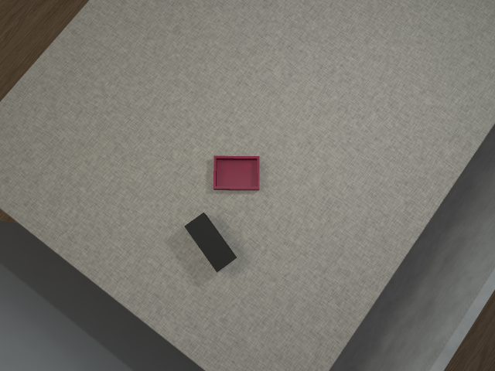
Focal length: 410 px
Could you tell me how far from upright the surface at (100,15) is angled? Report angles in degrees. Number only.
90
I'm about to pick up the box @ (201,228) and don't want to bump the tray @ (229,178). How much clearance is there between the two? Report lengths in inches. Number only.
2.3
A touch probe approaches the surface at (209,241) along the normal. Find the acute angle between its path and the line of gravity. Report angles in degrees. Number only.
0
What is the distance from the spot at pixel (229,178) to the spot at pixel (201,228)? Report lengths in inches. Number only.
5.5
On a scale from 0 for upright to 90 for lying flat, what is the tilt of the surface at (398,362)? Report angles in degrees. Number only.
0
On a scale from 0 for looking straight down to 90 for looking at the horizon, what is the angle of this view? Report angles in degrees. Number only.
9
